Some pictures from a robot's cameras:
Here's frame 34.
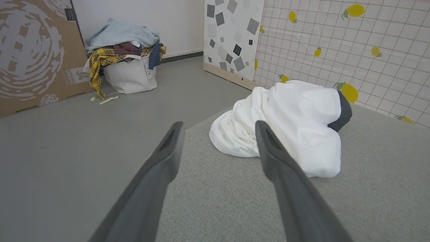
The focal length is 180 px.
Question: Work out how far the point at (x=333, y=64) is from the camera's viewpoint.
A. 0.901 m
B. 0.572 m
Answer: A

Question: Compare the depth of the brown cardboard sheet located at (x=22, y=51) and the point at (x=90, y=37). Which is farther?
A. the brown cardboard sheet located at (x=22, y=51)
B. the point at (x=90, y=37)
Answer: B

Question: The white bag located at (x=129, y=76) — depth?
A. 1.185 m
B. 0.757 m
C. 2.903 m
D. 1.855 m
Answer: A

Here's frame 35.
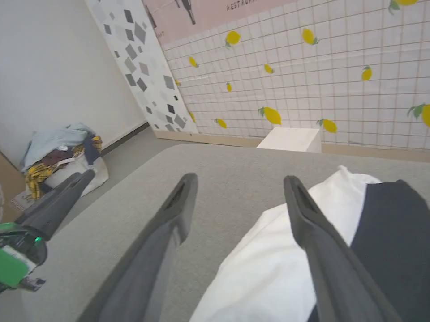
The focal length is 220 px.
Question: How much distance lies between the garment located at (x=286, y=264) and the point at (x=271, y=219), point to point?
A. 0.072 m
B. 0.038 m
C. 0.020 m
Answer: A

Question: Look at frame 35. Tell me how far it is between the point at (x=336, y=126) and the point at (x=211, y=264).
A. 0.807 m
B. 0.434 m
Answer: A

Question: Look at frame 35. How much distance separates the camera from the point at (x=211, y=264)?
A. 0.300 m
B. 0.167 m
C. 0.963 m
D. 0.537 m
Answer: A

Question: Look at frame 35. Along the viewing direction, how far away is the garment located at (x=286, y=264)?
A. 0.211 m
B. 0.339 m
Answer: A

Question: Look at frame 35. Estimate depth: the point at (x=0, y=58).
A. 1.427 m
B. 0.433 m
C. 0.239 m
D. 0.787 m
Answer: A

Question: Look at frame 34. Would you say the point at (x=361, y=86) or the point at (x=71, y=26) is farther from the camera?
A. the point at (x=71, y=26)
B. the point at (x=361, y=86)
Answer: A

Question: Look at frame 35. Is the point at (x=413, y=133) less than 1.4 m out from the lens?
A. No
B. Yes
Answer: B

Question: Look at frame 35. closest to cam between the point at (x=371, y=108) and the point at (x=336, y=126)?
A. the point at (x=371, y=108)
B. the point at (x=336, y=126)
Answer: A

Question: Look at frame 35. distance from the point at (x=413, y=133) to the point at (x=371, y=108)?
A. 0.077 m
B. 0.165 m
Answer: B

